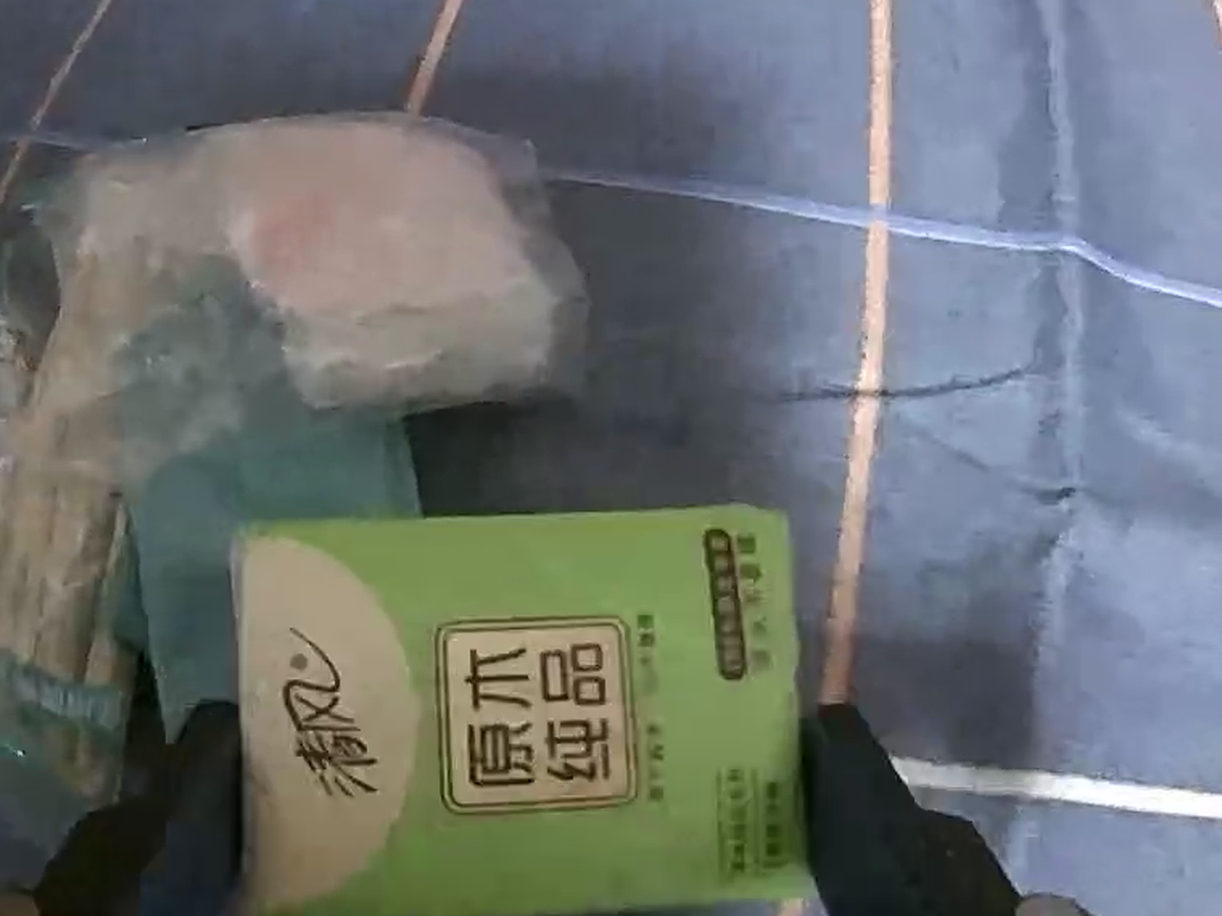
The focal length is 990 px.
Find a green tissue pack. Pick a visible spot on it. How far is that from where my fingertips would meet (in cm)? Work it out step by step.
Where the fingertips would meet: pixel (528, 732), depth ≈ 12.9 cm
Green tissue pack: pixel (487, 715), depth ≈ 10.8 cm
Forward = object depth − fingertip depth = 10.8 − 12.9 = -2.1 cm
Right of the fingertips ≈ -0.5 cm
Down from the fingertips ≈ -0.8 cm
Straight-line distance = √(forward² + right² + down²) = √((-2.1)² + (-0.5)² + (-0.8)²) = 2.3 cm
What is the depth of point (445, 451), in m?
0.158
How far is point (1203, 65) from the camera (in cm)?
16.9
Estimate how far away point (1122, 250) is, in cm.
15.5
